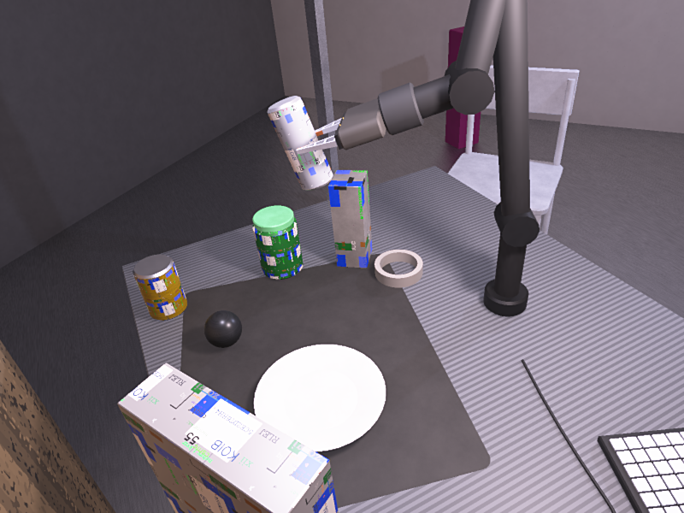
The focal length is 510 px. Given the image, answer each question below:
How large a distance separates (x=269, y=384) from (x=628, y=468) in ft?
1.682

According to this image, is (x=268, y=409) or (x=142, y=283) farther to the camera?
(x=142, y=283)

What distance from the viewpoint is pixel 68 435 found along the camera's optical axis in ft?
5.898

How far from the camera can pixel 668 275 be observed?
2217 millimetres

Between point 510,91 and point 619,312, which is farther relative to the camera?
point 619,312

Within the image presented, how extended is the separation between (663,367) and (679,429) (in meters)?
0.128

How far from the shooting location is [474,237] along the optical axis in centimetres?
111.9

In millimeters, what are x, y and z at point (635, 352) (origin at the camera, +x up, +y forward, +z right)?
(-155, 819, 474)

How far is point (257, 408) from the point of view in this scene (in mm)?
770

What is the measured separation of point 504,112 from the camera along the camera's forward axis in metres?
0.710

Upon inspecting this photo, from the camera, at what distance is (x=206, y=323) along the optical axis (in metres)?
0.881

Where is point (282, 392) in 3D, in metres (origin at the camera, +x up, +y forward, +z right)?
(-0.215, 0.806, -0.094)

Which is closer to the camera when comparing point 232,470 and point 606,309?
point 232,470

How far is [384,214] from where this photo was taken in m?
1.230

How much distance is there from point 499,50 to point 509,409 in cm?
50.6

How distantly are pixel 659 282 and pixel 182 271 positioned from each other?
6.658 ft

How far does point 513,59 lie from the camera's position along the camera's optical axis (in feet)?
2.174
